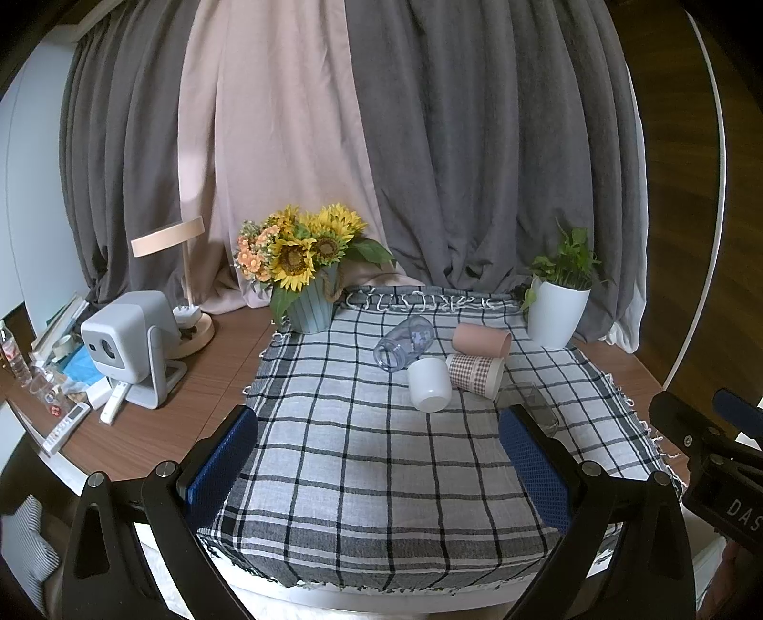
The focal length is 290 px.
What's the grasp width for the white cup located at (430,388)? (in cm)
6.2 centimetres
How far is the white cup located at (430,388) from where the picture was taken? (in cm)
41.2 centimetres
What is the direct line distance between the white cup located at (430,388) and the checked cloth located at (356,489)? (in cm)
17.7 centimetres
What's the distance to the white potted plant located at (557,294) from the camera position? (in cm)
50.5 centimetres
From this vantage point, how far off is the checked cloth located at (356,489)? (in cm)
31.9 centimetres
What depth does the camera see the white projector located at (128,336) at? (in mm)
341 millimetres
